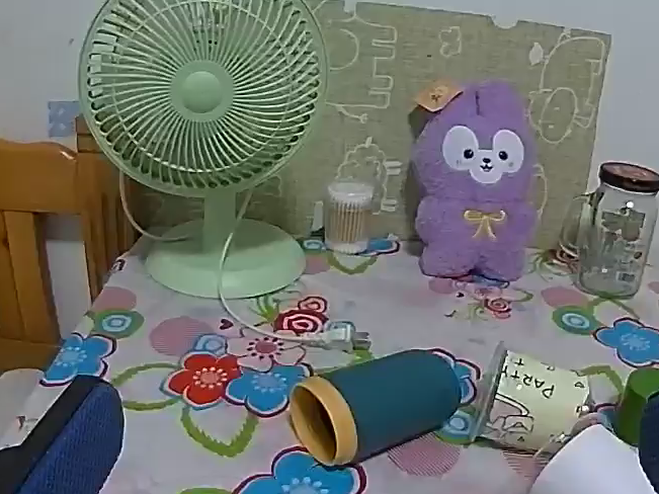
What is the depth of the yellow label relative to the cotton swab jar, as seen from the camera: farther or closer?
Closer

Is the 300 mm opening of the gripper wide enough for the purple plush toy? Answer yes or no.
Yes

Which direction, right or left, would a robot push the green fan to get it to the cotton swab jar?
Right

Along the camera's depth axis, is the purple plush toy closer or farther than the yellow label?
Farther

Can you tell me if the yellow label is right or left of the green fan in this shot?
Right

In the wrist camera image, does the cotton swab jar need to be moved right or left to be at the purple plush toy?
Right

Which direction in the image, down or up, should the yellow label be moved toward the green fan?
Up

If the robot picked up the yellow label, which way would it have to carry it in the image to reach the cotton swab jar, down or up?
Up

